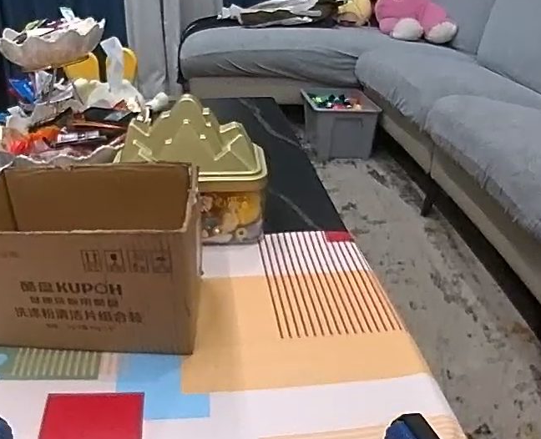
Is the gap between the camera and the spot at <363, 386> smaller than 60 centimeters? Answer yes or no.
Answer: yes
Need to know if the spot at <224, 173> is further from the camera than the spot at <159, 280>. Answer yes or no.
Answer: yes
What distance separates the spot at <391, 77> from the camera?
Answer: It's 175.8 centimeters away.
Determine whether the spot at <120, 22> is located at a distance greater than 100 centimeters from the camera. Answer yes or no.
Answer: yes
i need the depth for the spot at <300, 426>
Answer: Roughly 43.5 centimeters.
